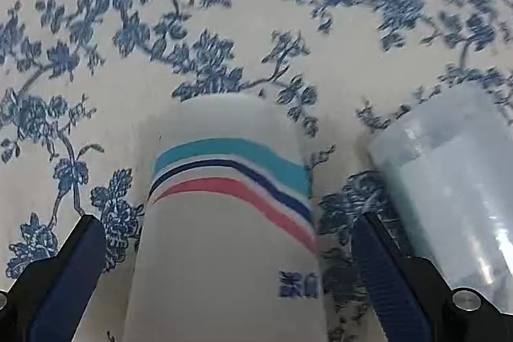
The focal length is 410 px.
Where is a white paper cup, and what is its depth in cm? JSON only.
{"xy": [227, 234], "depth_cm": 11.1}
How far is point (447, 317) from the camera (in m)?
0.066
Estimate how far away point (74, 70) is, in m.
0.206
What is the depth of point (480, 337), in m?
0.056
